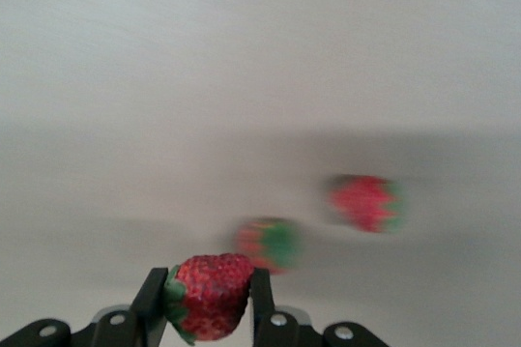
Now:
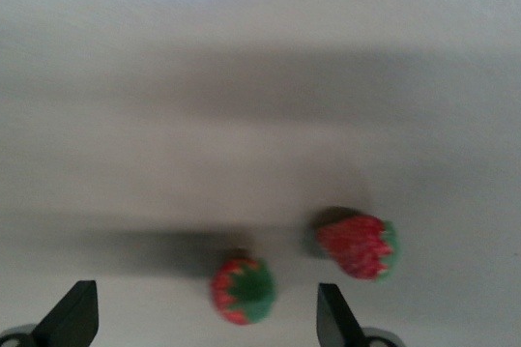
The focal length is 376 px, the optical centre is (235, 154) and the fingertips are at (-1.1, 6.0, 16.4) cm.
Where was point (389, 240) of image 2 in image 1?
[393, 192]
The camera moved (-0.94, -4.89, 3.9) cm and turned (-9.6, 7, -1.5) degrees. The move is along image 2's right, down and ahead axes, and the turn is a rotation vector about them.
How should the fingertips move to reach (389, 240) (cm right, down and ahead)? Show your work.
In image 1: (393, 192)
Lens distortion: small
Corrected for the turn = (393, 192) rotated by (9.6, -7, 1.5) degrees = (341, 132)
Shift in y = 132 - 240 = -108 px
Pixels from centre = 132 - 154 = -22 px
Depth = (focal length × move down - pixels from centre × move ahead) / shift = (376 × (-4.89) - (-22) × 3.9) / (-108) = (-1838.64 - (-85.8)) / (-108) = -1752.84 / (-108) = 16.2 cm
Right of the camera = (x - centre x) × depth / focal length = (389 - 235) × 16.2 / 376 = 6.6 cm
Down from the camera = (y - centre y) × depth / focal length = (240 - 154) × 16.2 / 376 = 3.7 cm
Offset = (right, down, depth) - fingertips = (6.6, 3.7, 16.2) - (-1.1, 6.0, 16.4) = (7.7, -2.3, -0.2) cm
Between the fingers? no
